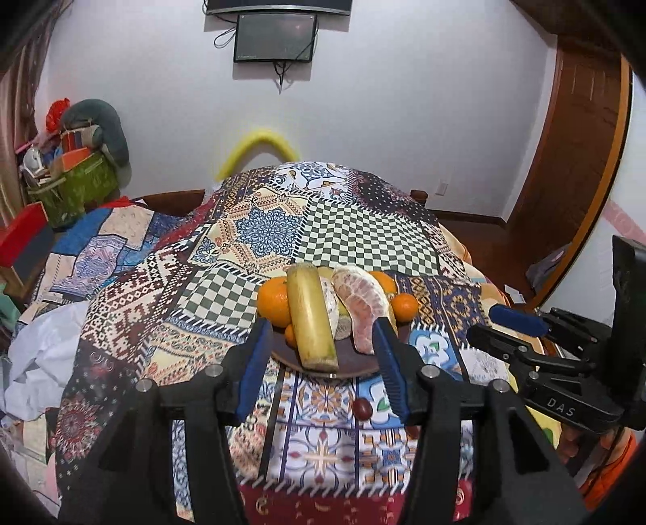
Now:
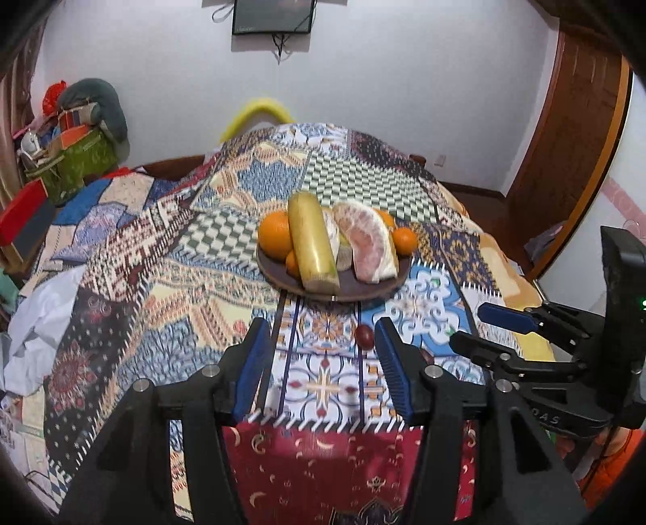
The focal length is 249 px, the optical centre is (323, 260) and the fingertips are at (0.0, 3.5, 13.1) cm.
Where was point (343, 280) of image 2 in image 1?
[342, 351]
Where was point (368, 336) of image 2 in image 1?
[365, 410]
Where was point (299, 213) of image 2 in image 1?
[298, 289]
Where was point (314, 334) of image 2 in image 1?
[313, 407]
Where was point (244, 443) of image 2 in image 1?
[249, 504]
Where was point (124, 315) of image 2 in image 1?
[127, 376]
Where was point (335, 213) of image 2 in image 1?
[335, 280]
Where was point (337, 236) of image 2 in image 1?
[337, 307]
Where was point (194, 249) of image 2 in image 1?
[192, 314]
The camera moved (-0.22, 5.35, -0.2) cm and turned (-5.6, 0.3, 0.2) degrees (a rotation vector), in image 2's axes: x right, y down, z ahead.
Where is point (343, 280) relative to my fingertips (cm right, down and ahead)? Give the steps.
Same point in image 1: (342, 351)
Lens distortion: too large to triangulate
Estimated depth: about 28.0 cm
Right of the camera = (x - centre x) * depth / focal length = (343 - 323) * 28.0 / 249 = 2.2 cm
Down from the camera = (y - centre y) * depth / focal length = (280 - 260) * 28.0 / 249 = 2.2 cm
From the fingertips = (right, down, depth) - fingertips = (2.2, 2.2, 28.0) - (0.0, 3.5, 13.1) = (2.2, -1.3, 14.9) cm
Between the fingers? no
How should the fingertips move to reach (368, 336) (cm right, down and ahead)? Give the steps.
Same point in image 1: (365, 410)
Lens distortion: too large to triangulate
Estimated depth: about 22.4 cm
Right of the camera: about 4.2 cm
Down from the camera: about 7.2 cm
From the fingertips = (right, down, depth) - fingertips = (4.2, 7.2, 22.4) - (0.0, 3.5, 13.1) = (4.2, 3.7, 9.3) cm
Between the fingers? no
